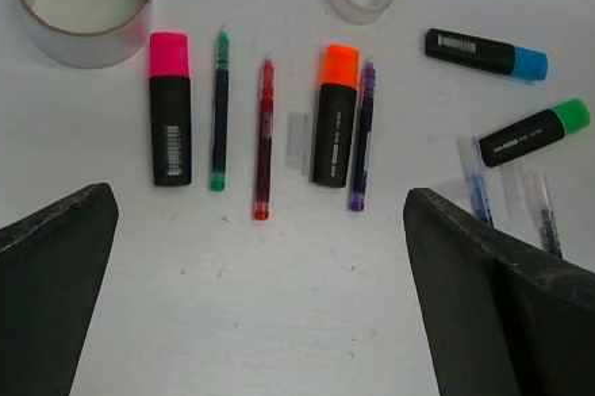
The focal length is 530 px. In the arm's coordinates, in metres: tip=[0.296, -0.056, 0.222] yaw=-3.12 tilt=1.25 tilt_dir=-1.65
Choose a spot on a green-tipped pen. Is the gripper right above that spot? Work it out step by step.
Green-tipped pen: at (219, 110)
Spot straight below the gripper: (178, 270)
Offset right in the image ≈ 0.019 m
Offset up in the image ≈ 0.108 m
Image right, in the arm's axes = (cos(yaw), sin(yaw)) = (cos(-3.12), sin(-3.12)) = (-1.000, -0.022)
Image up, in the arm's axes = (-sin(yaw), cos(yaw)) = (0.022, -1.000)
Move = offset right × image right + offset up × image up = 0.019 × (-1.000, -0.022) + 0.108 × (0.022, -1.000) = (-0.017, -0.108) m
New position = tip + move = (0.296, -0.056) + (-0.017, -0.108) = (0.279, -0.164) m
Length of the move = √((-0.017)² + (-0.108)²) = 0.109 m
Lined up (within 0.02 m)? 0.109 ≥ 0.02, so no
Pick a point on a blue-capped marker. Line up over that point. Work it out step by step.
Blue-capped marker: at (484, 53)
Spot straight below the gripper: (178, 270)
Offset right in the image ≈ 0.229 m
Offset up in the image ≈ 0.176 m
Image right, in the arm's axes = (cos(yaw), sin(yaw)) = (cos(-3.12), sin(-3.12)) = (-1.000, -0.022)
Image up, in the arm's axes = (-sin(yaw), cos(yaw)) = (0.022, -1.000)
Move = offset right × image right + offset up × image up = 0.229 × (-1.000, -0.022) + 0.176 × (0.022, -1.000) = (-0.225, -0.181) m
New position = tip + move = (0.296, -0.056) + (-0.225, -0.181) = (0.071, -0.237) m
Length of the move = √((-0.225)² + (-0.181)²) = 0.289 m
Already lined up (within 0.02 m)? 0.289 ≥ 0.02, so no
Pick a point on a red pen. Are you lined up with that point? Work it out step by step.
Red pen: at (263, 138)
Spot straight below the gripper: (178, 270)
Offset right in the image ≈ 0.050 m
Offset up in the image ≈ 0.090 m
Image right, in the arm's axes = (cos(yaw), sin(yaw)) = (cos(-3.12), sin(-3.12)) = (-1.000, -0.022)
Image up, in the arm's axes = (-sin(yaw), cos(yaw)) = (0.022, -1.000)
Move = offset right × image right + offset up × image up = 0.050 × (-1.000, -0.022) + 0.090 × (0.022, -1.000) = (-0.048, -0.091) m
New position = tip + move = (0.296, -0.056) + (-0.048, -0.091) = (0.248, -0.147) m
Length of the move = √((-0.048)² + (-0.091)²) = 0.103 m
Lined up (within 0.02 m)? 0.103 ≥ 0.02, so no
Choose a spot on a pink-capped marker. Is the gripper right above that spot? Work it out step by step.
Pink-capped marker: at (169, 107)
Spot straight below the gripper: (178, 270)
Offset right in the image ≈ -0.015 m
Offset up in the image ≈ 0.102 m
Image right, in the arm's axes = (cos(yaw), sin(yaw)) = (cos(-3.12), sin(-3.12)) = (-1.000, -0.022)
Image up, in the arm's axes = (-sin(yaw), cos(yaw)) = (0.022, -1.000)
Move = offset right × image right + offset up × image up = -0.015 × (-1.000, -0.022) + 0.102 × (0.022, -1.000) = (0.017, -0.102) m
New position = tip + move = (0.296, -0.056) + (0.017, -0.102) = (0.313, -0.158) m
Length of the move = √(0.017² + (-0.102)²) = 0.103 m
Lined up (within 0.02 m)? 0.103 ≥ 0.02, so no
